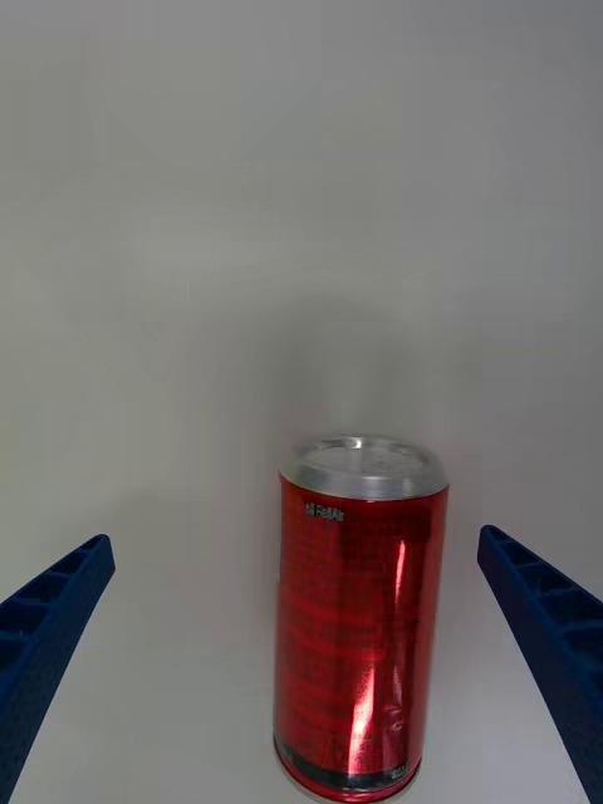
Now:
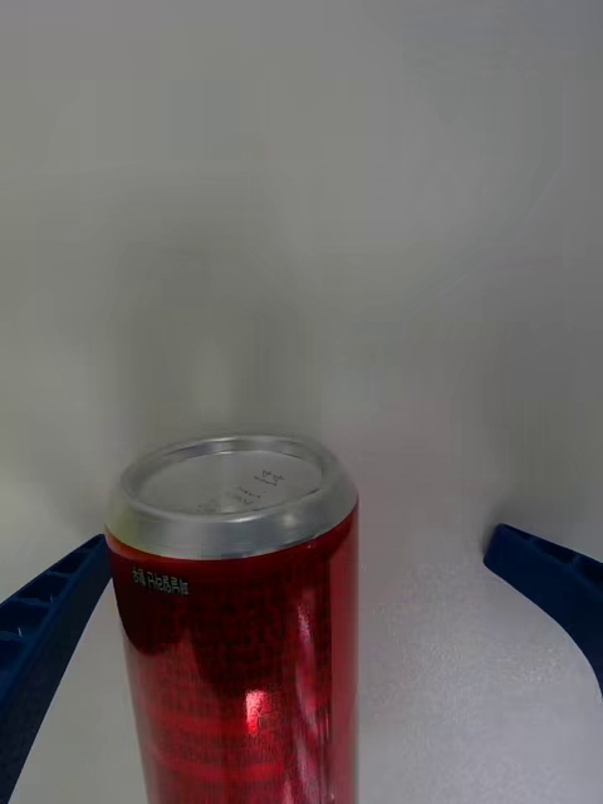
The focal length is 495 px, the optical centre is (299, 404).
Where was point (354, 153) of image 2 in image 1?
[458, 250]
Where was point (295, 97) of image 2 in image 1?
[421, 212]
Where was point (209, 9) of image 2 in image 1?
[370, 157]
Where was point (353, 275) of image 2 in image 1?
[450, 330]
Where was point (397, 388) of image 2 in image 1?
[474, 412]
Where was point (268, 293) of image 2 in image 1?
[388, 337]
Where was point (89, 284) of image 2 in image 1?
[263, 322]
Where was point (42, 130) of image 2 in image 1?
[247, 221]
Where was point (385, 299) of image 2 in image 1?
[471, 347]
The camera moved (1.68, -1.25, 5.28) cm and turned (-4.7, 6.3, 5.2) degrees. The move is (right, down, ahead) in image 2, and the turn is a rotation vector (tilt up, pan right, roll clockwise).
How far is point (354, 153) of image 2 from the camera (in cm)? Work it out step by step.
Match in image 1: (458, 250)
Lens distortion: small
Without the rotation = (458, 250) rotated by (4.7, -6.3, -5.2) degrees = (387, 198)
Shift in y = 198 - 153 = 45 px
Pixels from centre = 198 - 404 = -206 px
Depth = (focal length × move down - pixels from centre × move ahead) / shift = (495 × (-1.25) - (-206) × 5.28) / 45 = (-618.75 - (-1087.68)) / 45 = 468.93 / 45 = 10.4 cm
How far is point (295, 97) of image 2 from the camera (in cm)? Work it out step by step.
Match in image 1: (421, 212)
Lens distortion: small
Without the rotation = (421, 212) rotated by (4.7, -6.3, -5.2) degrees = (348, 160)
Shift in y = 160 - 97 = 63 px
Pixels from centre = 160 - 404 = -244 px
Depth = (focal length × move down - pixels from centre × move ahead) / shift = (495 × (-1.25) - (-244) × 5.28) / 63 = (-618.75 - (-1288.32)) / 63 = 669.57 / 63 = 10.6 cm
